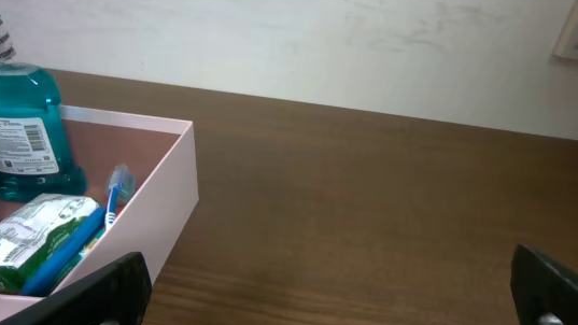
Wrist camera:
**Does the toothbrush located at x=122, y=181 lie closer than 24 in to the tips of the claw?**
yes

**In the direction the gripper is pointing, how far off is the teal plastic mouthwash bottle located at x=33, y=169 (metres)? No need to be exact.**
0.20

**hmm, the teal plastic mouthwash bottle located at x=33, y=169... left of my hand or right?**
left

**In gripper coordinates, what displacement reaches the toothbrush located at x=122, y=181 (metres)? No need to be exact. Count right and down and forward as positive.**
-0.18, 0.09, 0.20

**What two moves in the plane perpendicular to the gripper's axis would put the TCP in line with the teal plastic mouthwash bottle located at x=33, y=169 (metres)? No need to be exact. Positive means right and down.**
-0.26, 0.08

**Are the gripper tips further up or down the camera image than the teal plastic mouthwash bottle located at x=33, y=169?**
down

